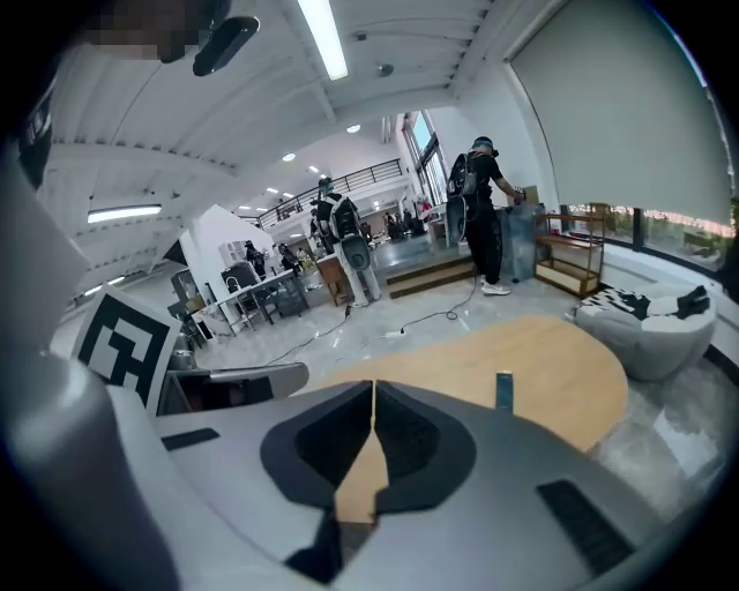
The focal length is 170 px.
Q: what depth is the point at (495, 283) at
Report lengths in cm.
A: Roughly 169.1 centimetres.
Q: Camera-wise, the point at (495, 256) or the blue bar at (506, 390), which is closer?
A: The blue bar at (506, 390).
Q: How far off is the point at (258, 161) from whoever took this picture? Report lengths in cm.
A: Roughly 206.9 centimetres.
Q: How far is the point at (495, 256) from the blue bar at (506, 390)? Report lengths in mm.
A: Roughly 1635 millimetres.
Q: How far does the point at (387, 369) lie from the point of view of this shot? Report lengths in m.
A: Roughly 0.562 metres.
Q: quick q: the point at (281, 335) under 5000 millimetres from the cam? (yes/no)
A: Yes.
